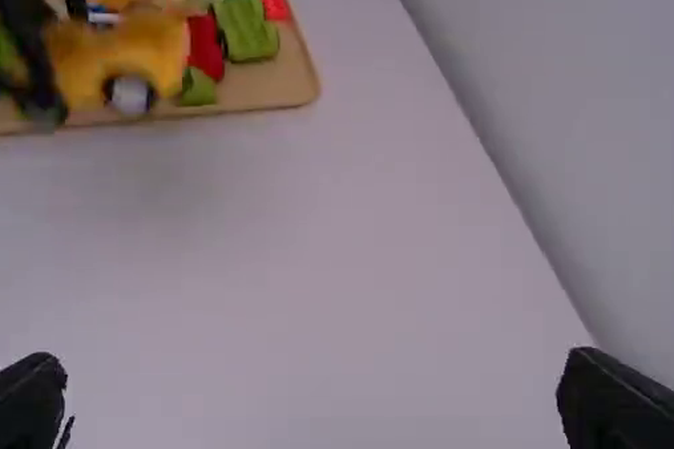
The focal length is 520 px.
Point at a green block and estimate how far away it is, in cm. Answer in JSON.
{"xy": [251, 36], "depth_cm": 56.3}
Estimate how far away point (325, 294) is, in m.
0.418
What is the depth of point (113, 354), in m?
0.368
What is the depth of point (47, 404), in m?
0.090
